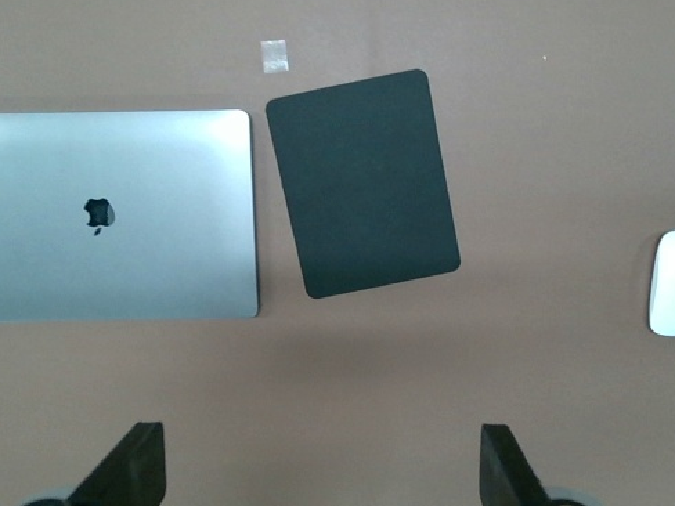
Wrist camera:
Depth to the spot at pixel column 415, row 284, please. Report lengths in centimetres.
The spot at pixel column 415, row 284 sits about 55.8 cm away.
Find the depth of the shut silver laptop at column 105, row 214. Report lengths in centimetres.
Its depth is about 54.3 cm.
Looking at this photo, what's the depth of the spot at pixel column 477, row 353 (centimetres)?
Somewhere near 57.0 cm.
